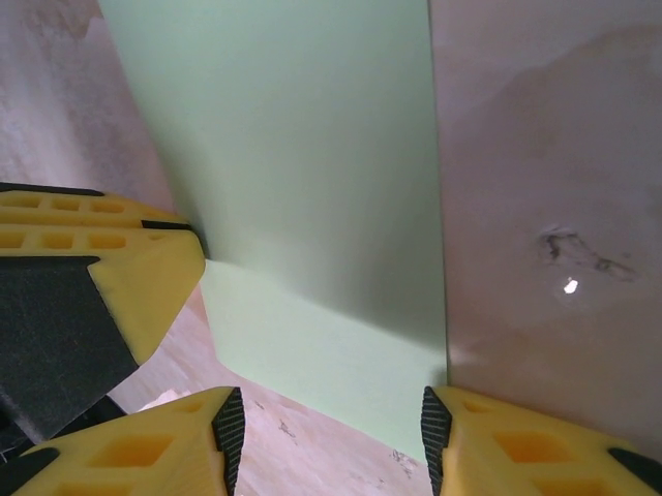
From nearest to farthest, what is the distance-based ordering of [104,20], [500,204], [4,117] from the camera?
1. [500,204]
2. [104,20]
3. [4,117]

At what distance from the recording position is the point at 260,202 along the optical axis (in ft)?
0.36

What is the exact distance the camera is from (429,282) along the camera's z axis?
0.274 ft

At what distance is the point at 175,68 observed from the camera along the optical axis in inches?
4.40

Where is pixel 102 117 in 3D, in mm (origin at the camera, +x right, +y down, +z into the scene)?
(-87, -51, 153)

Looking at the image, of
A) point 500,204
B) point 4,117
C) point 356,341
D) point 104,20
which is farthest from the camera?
point 4,117

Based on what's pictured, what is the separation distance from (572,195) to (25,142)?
28.0cm

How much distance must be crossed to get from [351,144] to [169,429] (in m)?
0.06

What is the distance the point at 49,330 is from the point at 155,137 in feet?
0.22

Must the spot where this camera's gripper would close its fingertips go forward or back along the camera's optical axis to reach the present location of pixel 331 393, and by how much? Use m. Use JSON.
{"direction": "forward", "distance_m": 0.030}

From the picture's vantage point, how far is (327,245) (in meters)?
0.10

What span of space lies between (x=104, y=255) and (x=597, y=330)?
110 mm

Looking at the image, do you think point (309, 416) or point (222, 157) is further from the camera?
point (309, 416)

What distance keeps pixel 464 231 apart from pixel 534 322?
0.02 m

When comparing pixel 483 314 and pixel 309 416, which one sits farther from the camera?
pixel 309 416

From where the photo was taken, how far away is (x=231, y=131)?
0.11m

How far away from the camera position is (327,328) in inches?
4.42

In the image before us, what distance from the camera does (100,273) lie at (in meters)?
0.10

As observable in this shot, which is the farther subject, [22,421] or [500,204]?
[22,421]

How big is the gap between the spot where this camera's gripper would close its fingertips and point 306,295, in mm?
31

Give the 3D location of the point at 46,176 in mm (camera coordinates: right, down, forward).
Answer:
(-165, -44, 232)

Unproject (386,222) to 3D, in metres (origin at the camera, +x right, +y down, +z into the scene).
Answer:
(0.011, -0.006, 0.085)

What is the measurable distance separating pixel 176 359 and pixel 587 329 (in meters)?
0.19

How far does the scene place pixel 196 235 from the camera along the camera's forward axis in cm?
13.3

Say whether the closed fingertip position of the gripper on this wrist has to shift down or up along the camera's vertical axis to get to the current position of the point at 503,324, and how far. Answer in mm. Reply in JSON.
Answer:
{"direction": "up", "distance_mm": 22}

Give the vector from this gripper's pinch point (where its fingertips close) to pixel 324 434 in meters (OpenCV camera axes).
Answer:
(-0.003, 0.026, 0.043)

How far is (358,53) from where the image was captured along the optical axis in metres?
0.07
